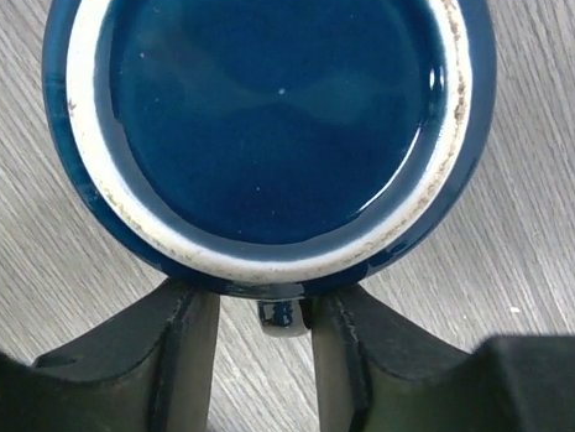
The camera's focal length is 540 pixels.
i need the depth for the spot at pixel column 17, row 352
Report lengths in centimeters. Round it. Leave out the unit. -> 20
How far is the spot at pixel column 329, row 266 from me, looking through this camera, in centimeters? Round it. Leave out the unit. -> 11
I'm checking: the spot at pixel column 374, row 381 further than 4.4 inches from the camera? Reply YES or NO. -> NO
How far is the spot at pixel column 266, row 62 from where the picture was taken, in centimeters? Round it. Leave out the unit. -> 10
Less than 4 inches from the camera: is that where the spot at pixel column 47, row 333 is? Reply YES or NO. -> NO
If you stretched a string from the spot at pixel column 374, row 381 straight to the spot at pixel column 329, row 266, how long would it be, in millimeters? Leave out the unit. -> 43
